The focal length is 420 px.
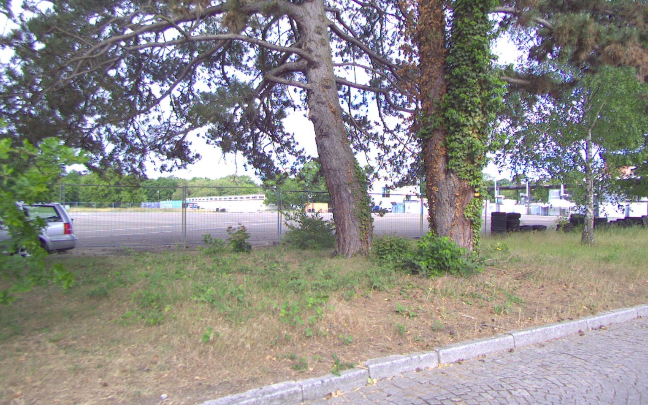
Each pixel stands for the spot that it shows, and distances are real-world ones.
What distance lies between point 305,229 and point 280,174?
480 centimetres

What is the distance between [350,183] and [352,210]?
0.55 m

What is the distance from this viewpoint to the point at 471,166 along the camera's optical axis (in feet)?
24.7

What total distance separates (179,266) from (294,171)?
913 cm

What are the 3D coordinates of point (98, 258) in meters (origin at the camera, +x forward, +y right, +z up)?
(9.14, -5.11, -1.22)

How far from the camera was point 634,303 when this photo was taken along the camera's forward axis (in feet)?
22.4

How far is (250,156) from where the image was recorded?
16.2 metres

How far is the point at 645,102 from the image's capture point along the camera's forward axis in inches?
362

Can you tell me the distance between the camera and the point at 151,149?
12794mm

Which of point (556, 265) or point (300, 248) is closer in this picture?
point (556, 265)

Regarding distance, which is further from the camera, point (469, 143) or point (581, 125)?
point (581, 125)

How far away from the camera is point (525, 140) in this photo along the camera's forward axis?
14.7 metres

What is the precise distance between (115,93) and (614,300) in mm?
11054

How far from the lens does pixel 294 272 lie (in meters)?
6.64

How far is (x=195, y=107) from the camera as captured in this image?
372 inches

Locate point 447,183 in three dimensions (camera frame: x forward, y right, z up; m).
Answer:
(7.63, 2.22, 0.33)

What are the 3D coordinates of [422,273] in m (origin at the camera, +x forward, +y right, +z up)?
(7.05, 1.64, -1.14)

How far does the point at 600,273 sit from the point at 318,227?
784 cm

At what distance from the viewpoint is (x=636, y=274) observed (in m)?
8.51

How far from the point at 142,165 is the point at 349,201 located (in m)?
7.34

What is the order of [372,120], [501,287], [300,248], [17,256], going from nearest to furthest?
[17,256]
[501,287]
[300,248]
[372,120]

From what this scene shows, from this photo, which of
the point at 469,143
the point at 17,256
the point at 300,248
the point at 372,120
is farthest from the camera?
the point at 372,120

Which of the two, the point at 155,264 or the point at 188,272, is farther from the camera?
the point at 155,264
